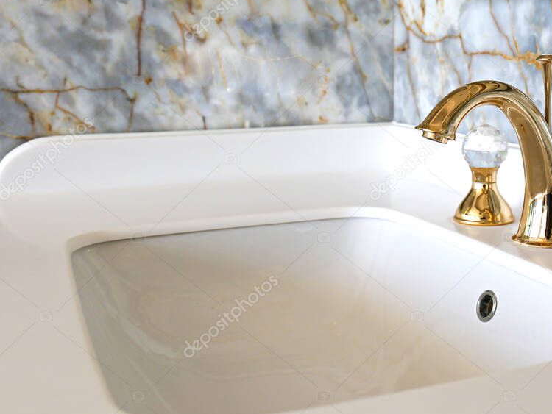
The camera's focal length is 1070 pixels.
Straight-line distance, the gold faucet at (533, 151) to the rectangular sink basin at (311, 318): 27.2 cm.
